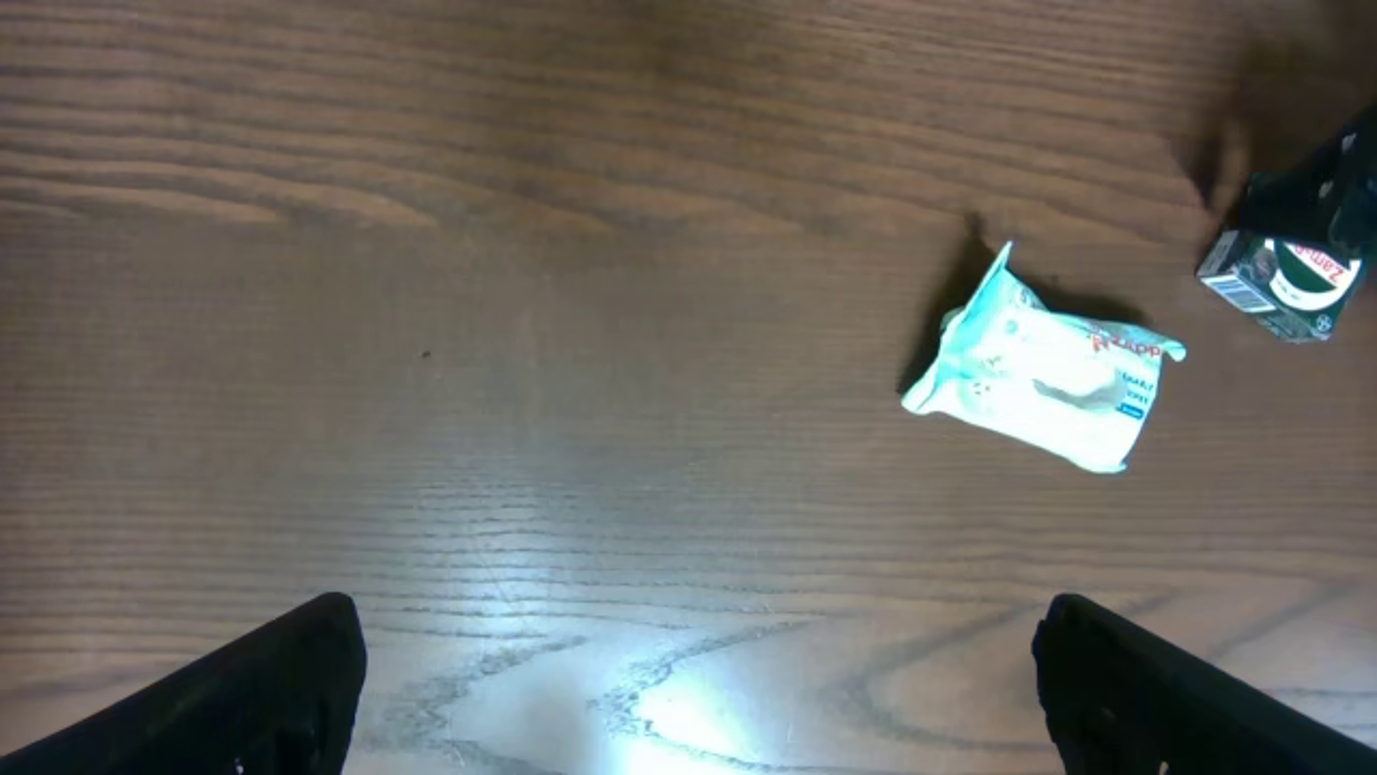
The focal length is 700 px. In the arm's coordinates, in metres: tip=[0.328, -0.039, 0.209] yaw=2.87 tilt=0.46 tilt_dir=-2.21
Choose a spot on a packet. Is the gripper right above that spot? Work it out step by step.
Packet: pixel (1044, 375)
Going straight down, the gripper lands at: (603, 451)
Gap right in the image ≈ 0.190 m
Gap up in the image ≈ 0.035 m
Image right, in the arm's axes = (cos(yaw), sin(yaw)) = (cos(2.87), sin(2.87)) = (-0.963, 0.268)
Image up, in the arm's axes = (-sin(yaw), cos(yaw)) = (-0.268, -0.963)
Move = gap right × image right + gap up × image up = 0.190 × (-0.963, 0.268) + 0.035 × (-0.268, -0.963) = (-0.192, 0.017) m
Goal = tip + move = (0.328, -0.039) + (-0.192, 0.017) = (0.136, -0.022) m
Length of the move = √((-0.192)² + 0.017²) = 0.193 m
Lined up (within 0.02 m)? 0.193 ≥ 0.02, so no
